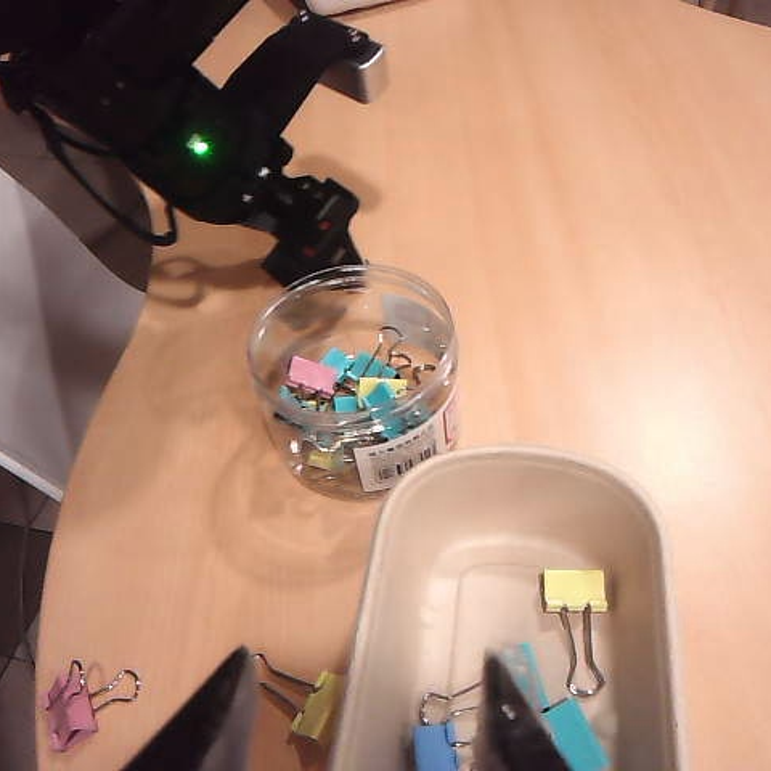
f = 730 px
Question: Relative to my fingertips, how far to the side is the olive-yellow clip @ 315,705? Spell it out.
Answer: Four centimetres to the left

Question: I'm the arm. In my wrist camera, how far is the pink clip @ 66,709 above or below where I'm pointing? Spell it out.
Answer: Nineteen centimetres down

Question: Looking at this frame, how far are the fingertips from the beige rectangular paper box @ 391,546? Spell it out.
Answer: Nineteen centimetres

